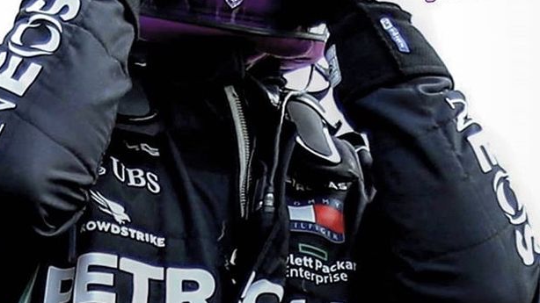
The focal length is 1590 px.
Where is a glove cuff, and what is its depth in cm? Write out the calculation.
Location: (377, 51)
Opposite edges: (326, 57), (430, 46)
Size in the image = sqrt((430 - 326)**2 + (57 - 46)**2) = 105 px
Actual size ~ 8.7 cm
Depth = focal length * actual size / size in the image = 1590 * 8.7 / 105 = 131.7 cm
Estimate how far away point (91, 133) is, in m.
1.20
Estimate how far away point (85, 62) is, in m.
1.22
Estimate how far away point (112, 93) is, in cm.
122.5
